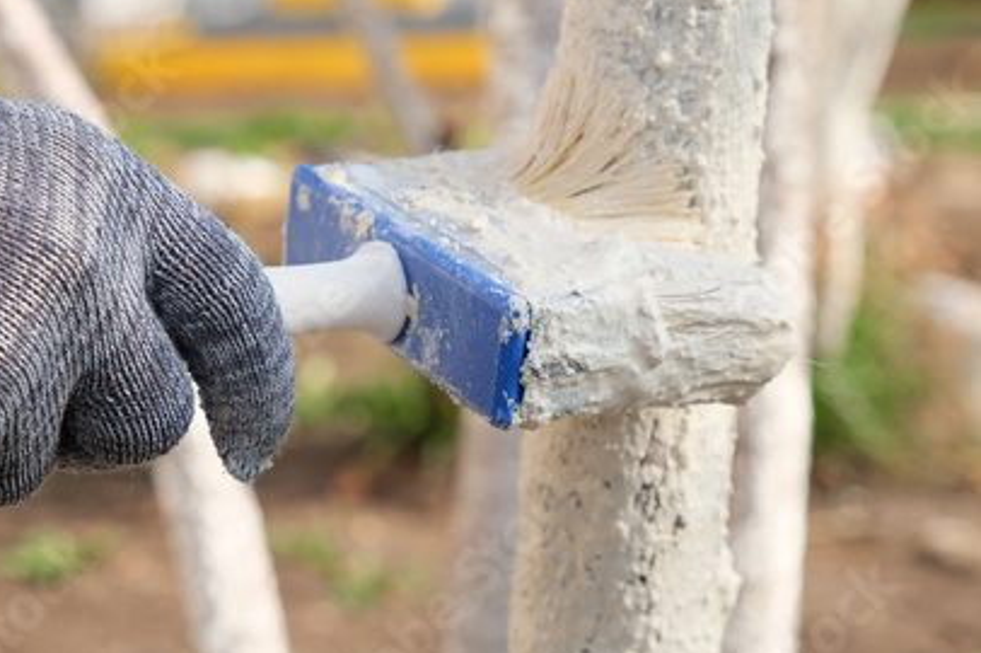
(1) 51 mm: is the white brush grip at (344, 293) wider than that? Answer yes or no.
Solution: no
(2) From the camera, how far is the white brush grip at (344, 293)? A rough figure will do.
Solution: 26 in
